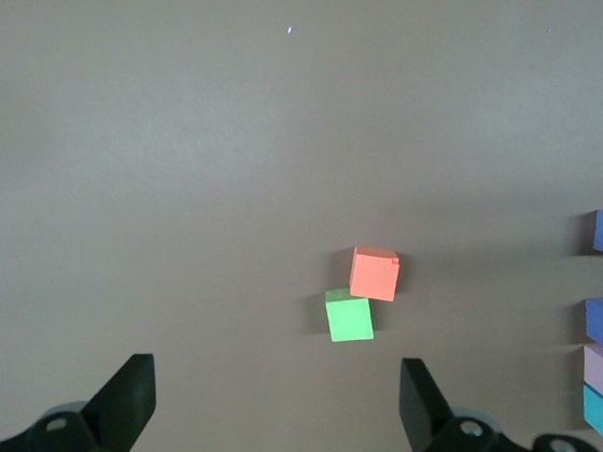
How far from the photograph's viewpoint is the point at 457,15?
0.573 meters

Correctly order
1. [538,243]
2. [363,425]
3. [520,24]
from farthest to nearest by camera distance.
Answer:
[363,425] → [538,243] → [520,24]

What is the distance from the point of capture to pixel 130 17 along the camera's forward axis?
0.598 meters

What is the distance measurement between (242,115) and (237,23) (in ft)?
0.426

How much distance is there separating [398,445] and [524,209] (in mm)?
421

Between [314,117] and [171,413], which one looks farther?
[171,413]

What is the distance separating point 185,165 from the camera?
625 millimetres

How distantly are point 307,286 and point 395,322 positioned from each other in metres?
0.147

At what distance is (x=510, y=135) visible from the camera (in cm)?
59.2

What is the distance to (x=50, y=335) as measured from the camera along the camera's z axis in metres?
0.678

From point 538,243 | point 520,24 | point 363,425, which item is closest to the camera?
point 520,24

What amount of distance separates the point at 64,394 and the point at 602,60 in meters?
0.968

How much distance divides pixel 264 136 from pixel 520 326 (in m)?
0.484

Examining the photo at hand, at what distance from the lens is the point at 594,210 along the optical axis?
1.975ft

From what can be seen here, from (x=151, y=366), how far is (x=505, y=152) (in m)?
0.588

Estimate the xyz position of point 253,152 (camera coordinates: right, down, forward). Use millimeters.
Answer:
(-71, -109, 616)

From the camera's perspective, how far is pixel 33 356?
0.685 metres

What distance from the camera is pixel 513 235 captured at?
613 mm

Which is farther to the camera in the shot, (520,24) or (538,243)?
(538,243)

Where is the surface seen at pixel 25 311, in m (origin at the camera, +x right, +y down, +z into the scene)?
(-0.447, 0.138, 0.674)

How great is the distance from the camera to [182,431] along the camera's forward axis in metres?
0.690

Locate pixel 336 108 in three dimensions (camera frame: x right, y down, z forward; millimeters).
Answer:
(51, -170, 600)

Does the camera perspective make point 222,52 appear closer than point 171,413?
Yes
